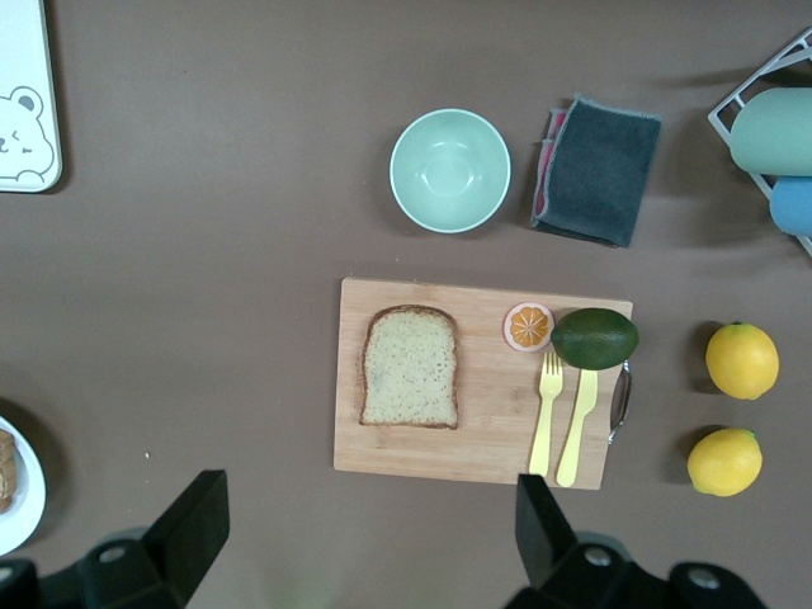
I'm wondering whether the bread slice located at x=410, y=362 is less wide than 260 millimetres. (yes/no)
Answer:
yes
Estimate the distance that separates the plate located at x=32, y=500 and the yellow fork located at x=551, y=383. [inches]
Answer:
25
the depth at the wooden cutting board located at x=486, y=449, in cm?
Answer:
60
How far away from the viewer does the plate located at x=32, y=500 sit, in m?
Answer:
0.60
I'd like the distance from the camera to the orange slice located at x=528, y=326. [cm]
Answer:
56
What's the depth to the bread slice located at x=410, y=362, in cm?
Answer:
57
